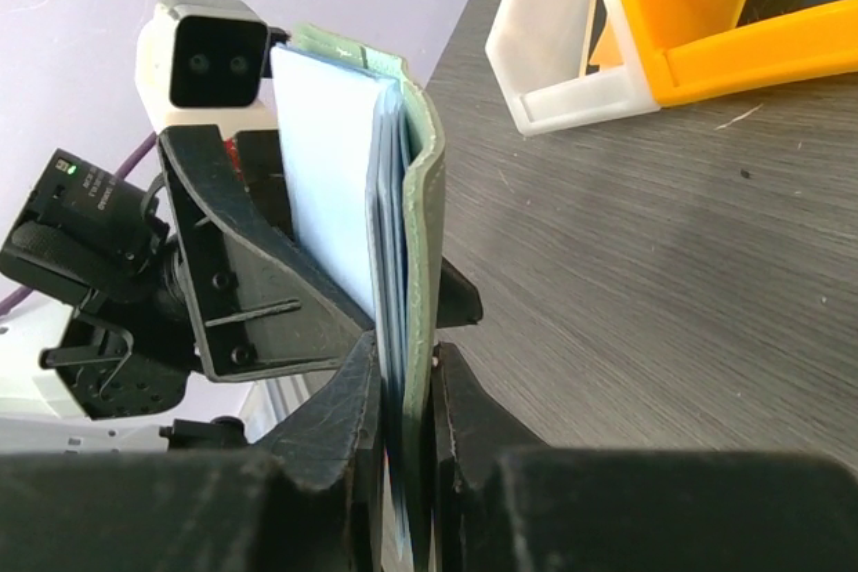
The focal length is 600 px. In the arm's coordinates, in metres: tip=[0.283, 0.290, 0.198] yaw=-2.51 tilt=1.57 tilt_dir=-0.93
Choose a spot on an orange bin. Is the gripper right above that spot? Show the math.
Orange bin: at (715, 53)
Going straight down, the gripper lands at: (789, 499)
Error right in the picture ~ 0.064 m, after correcting for the viewing angle (in raw pixels, the point is left of the landing spot)
Error up in the picture ~ 0.182 m
Picture right, in the arm's axes = (cos(yaw), sin(yaw)) = (cos(-2.51), sin(-2.51)) = (-0.807, -0.590)
Picture up, in the arm's axes = (-sin(yaw), cos(yaw)) = (0.590, -0.807)
Move = error right * picture right + error up * picture up = 0.064 * (-0.807, -0.590) + 0.182 * (0.590, -0.807) = (0.056, -0.185) m
Goal = tip + move = (0.283, 0.290) + (0.056, -0.185) = (0.339, 0.105) m
Distance to move = sqrt(0.056**2 + (-0.185)**2) = 0.193 m
Lined up (within 0.02 m)? 0.193 >= 0.02, so no
